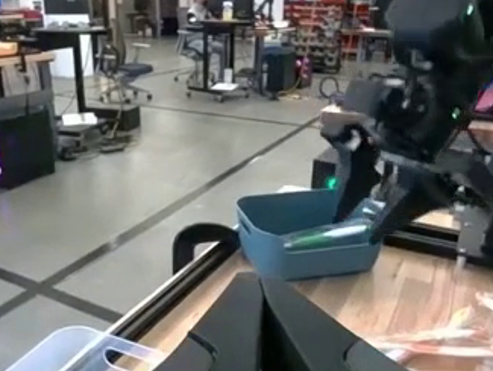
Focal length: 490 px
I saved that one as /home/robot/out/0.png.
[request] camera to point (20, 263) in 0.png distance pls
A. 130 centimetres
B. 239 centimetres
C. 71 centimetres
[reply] B
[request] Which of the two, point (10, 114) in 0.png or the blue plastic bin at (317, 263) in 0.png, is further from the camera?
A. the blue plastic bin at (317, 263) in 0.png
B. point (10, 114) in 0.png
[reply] B
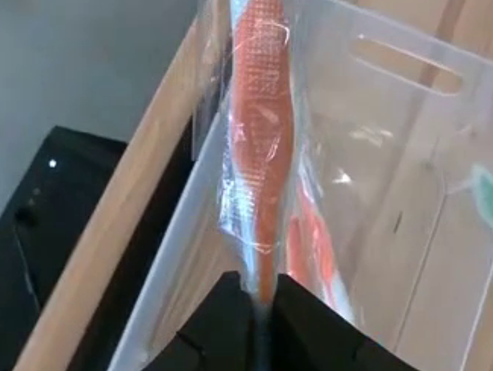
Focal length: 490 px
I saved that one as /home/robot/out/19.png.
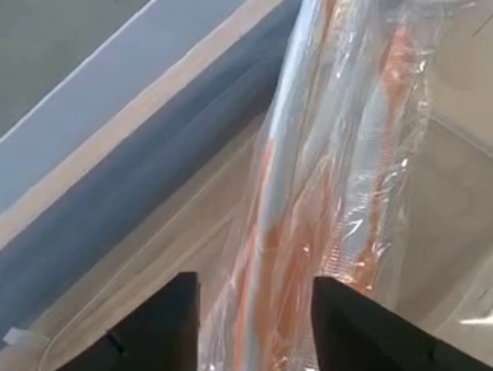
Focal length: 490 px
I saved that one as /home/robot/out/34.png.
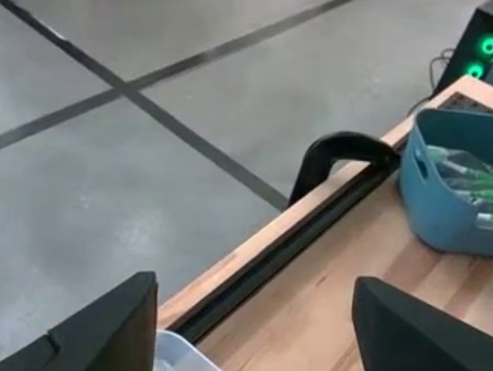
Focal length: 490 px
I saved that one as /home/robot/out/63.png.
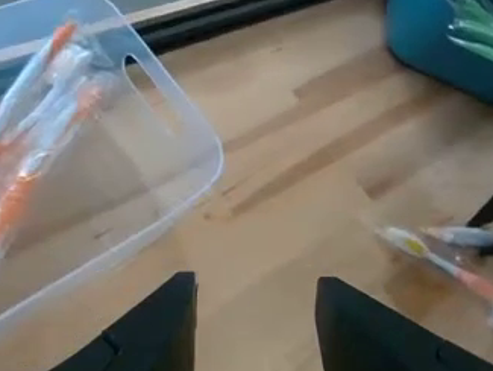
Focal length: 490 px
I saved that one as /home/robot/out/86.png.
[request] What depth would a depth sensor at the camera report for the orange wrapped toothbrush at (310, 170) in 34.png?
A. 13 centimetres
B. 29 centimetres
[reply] A
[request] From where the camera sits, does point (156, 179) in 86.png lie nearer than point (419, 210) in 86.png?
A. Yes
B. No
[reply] A
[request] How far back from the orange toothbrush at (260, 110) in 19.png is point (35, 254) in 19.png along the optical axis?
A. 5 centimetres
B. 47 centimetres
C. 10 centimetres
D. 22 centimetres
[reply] B
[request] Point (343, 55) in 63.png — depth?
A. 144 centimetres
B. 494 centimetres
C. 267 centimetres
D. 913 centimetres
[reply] C
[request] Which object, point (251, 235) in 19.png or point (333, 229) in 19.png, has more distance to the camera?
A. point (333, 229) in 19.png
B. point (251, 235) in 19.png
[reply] A
